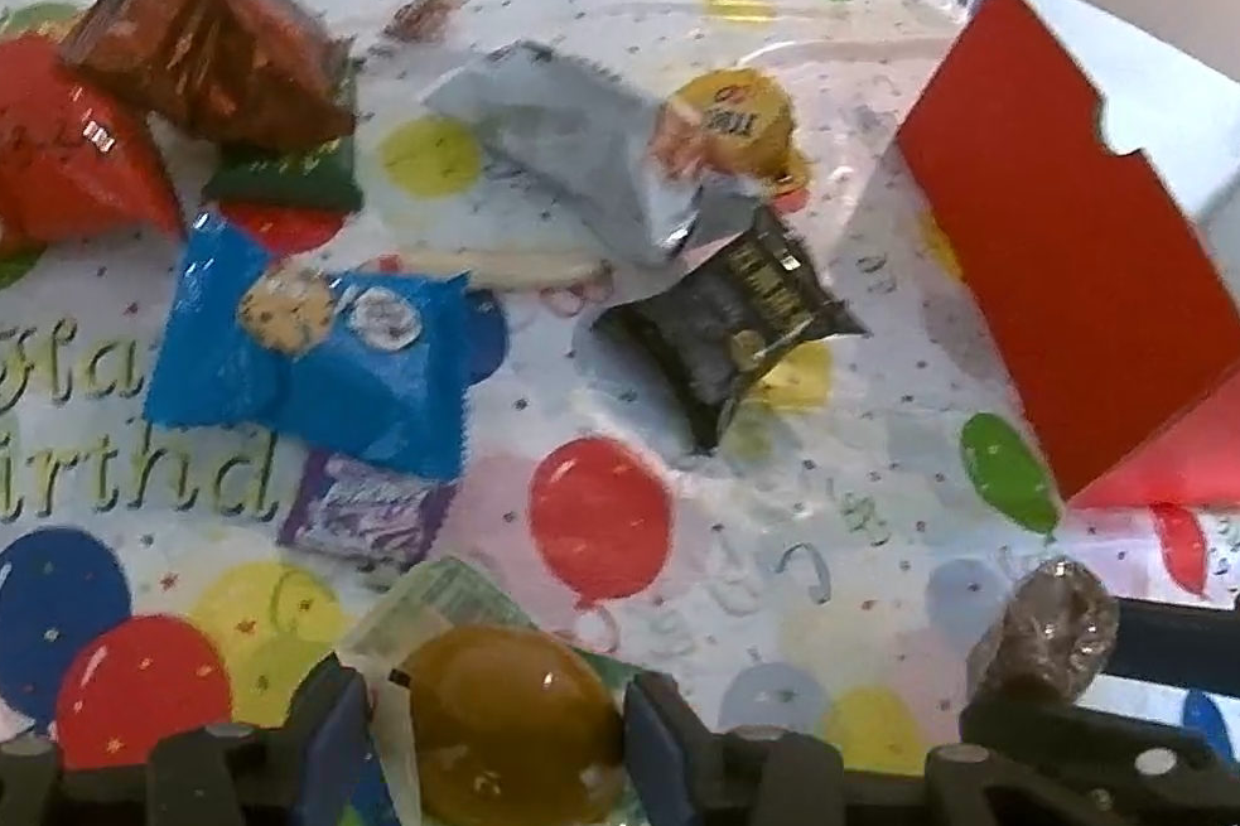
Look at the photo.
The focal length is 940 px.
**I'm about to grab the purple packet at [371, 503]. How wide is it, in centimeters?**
Approximately 2.5 centimeters

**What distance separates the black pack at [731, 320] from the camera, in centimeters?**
Approximately 27.4 centimeters

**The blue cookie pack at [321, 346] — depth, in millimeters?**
Approximately 229 millimeters

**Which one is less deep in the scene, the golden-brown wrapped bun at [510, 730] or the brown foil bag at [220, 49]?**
The golden-brown wrapped bun

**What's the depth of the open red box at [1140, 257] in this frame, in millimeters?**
Approximately 266 millimeters

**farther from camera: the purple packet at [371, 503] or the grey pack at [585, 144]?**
The grey pack

